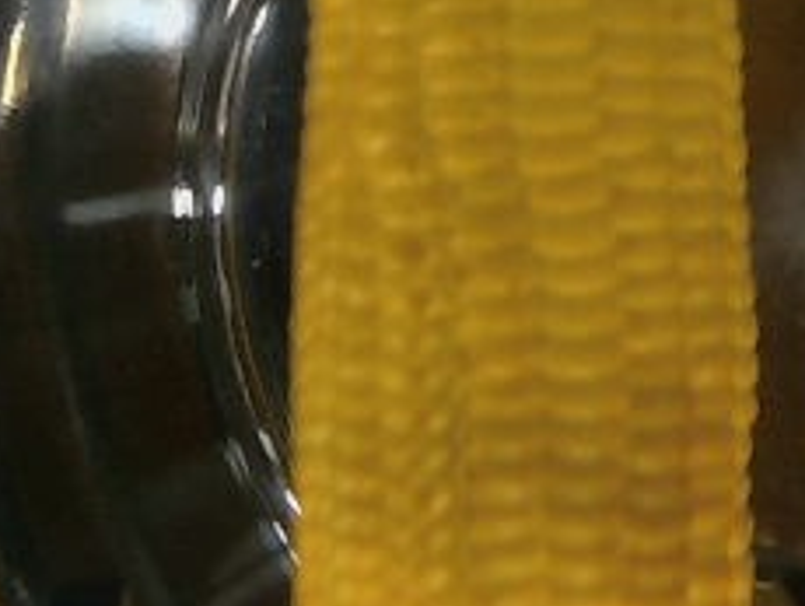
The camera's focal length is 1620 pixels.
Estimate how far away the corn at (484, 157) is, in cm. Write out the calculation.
Physical span ≈ 4.0 cm
Opposite edges: (306, 157), (743, 157)
Apparent span = 743 - 306 = 437 px
Depth = focal length · physical span / apparent span = 1620 · 4.0 / 437 = 14.8 cm
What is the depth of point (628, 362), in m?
0.140
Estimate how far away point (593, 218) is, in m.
0.140
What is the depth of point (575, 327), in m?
0.140
